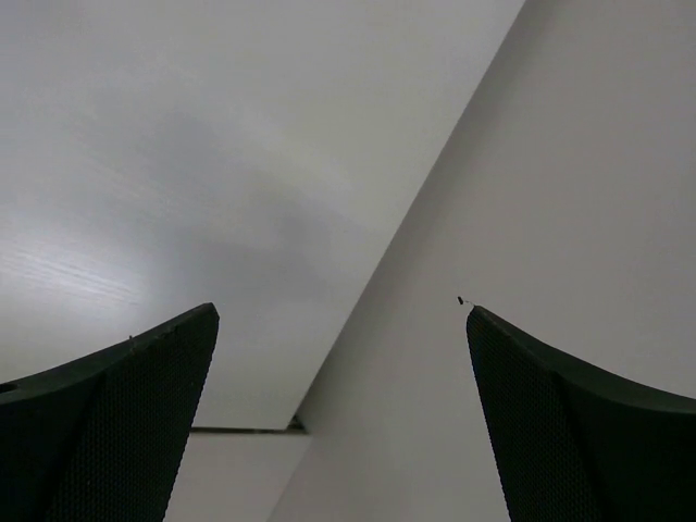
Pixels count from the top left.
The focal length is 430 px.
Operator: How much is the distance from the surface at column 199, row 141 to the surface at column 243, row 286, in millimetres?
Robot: Approx. 119 millimeters
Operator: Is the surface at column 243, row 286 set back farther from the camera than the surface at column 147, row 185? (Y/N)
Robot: Y
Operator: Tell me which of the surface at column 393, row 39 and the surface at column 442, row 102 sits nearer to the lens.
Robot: The surface at column 393, row 39
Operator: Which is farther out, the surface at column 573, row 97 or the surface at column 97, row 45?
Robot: The surface at column 573, row 97
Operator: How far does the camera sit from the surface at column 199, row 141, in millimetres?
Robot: Approx. 278 millimeters
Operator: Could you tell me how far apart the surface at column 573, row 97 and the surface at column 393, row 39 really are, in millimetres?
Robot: Approx. 166 millimeters
